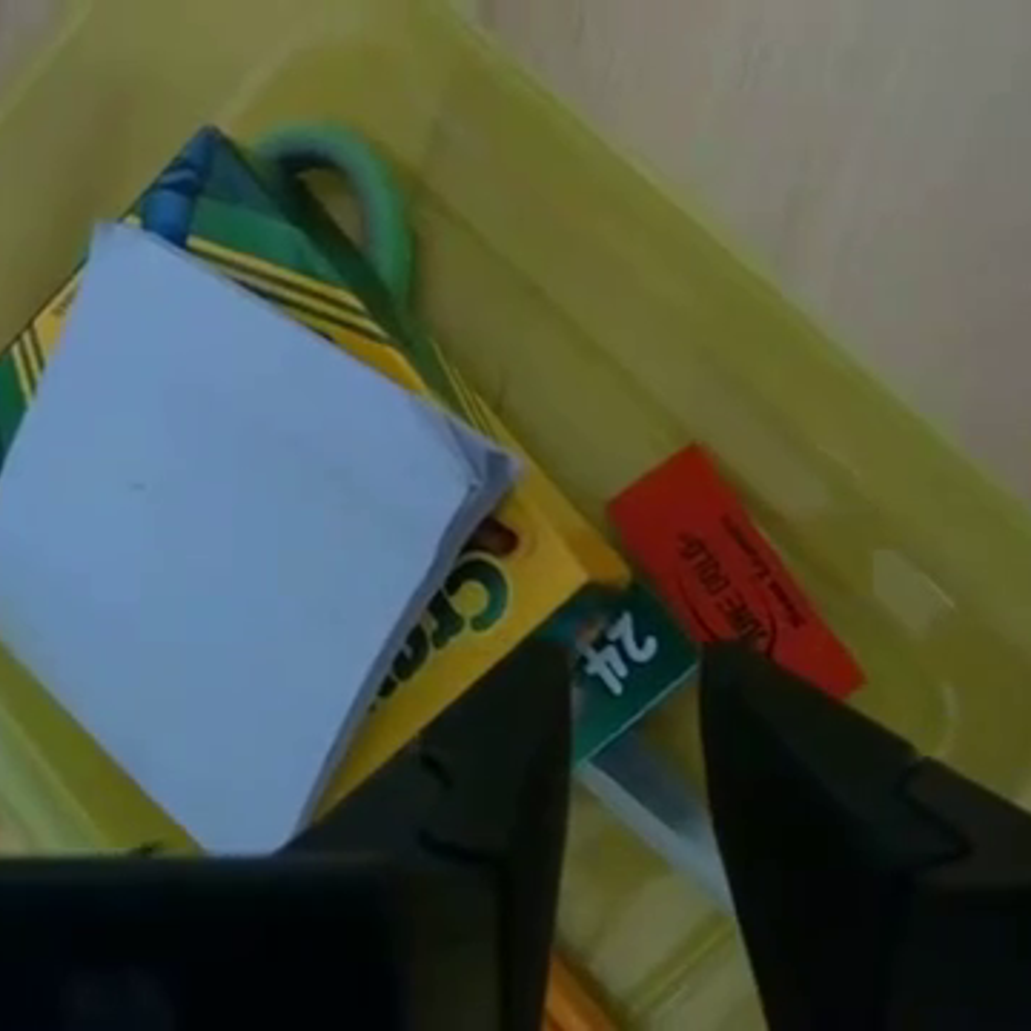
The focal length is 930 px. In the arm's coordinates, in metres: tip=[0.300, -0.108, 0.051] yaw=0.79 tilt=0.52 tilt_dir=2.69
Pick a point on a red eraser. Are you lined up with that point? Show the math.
Red eraser: at (731, 577)
Spot straight below the gripper: (673, 675)
Gap right in the image: about 0.010 m
Gap up in the image: about 0.017 m
Image right, in the arm's axes = (cos(yaw), sin(yaw)) = (cos(0.79), sin(0.79)) = (0.704, 0.710)
Image up, in the arm's axes = (-sin(yaw), cos(yaw)) = (-0.710, 0.704)
Move = gap right * image right + gap up * image up = 0.010 * (0.704, 0.710) + 0.017 * (-0.710, 0.704) = (-0.005, 0.019) m
New position = tip + move = (0.300, -0.108) + (-0.005, 0.019) = (0.295, -0.089) m
Distance to move = sqrt((-0.005)^2 + 0.019^2) = 0.01965 m
Lined up (within 0.02 m)? 0.01965 < 0.02, so yes
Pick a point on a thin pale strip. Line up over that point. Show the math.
Thin pale strip: at (668, 826)
Spot straight below the gripper: (673, 675)
Gap right in the image: about -0.003 m
Gap up in the image: about -0.027 m
Image right, in the arm's axes = (cos(yaw), sin(yaw)) = (cos(0.79), sin(0.79)) = (0.704, 0.710)
Image up, in the arm's axes = (-sin(yaw), cos(yaw)) = (-0.710, 0.704)
Move = gap right * image right + gap up * image up = -0.003 * (0.704, 0.710) + (-0.027) * (-0.710, 0.704) = (0.017, -0.021) m
New position = tip + move = (0.300, -0.108) + (0.017, -0.021) = (0.317, -0.129) m
Distance to move = sqrt(0.017^2 + (-0.021)^2) = 0.027 m
Lined up already (within 0.02 m)? 0.027 >= 0.02, so no
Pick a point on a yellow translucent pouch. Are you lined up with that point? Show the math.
Yellow translucent pouch: at (983, 577)
Spot straight below the gripper: (673, 675)
Gap right in the image: about 0.056 m
Gap up in the image: about 0.017 m
Image right, in the arm's axes = (cos(yaw), sin(yaw)) = (cos(0.79), sin(0.79)) = (0.704, 0.710)
Image up, in the arm's axes = (-sin(yaw), cos(yaw)) = (-0.710, 0.704)
Move = gap right * image right + gap up * image up = 0.056 * (0.704, 0.710) + 0.017 * (-0.710, 0.704) = (0.027, 0.052) m
New position = tip + move = (0.300, -0.108) + (0.027, 0.052) = (0.327, -0.056) m
Distance to move = sqrt(0.027^2 + 0.052^2) = 0.059 m
Lined up (within 0.02 m)? 0.059 >= 0.02, so no
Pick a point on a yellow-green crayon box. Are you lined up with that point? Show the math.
Yellow-green crayon box: at (539, 577)
Spot straight below the gripper: (673, 675)
Gap right in the image: about -0.018 m
Gap up in the image: about 0.015 m
Image right, in the arm's axes = (cos(yaw), sin(yaw)) = (cos(0.79), sin(0.79)) = (0.704, 0.710)
Image up, in the arm's axes = (-sin(yaw), cos(yaw)) = (-0.710, 0.704)
Move = gap right * image right + gap up * image up = -0.018 * (0.704, 0.710) + 0.015 * (-0.710, 0.704) = (-0.023, -0.002) m
New position = tip + move = (0.300, -0.108) + (-0.023, -0.002) = (0.277, -0.110) m
Distance to move = sqrt((-0.023)^2 + (-0.002)^2) = 0.023 m
Lined up (within 0.02 m)? 0.023 >= 0.02, so no
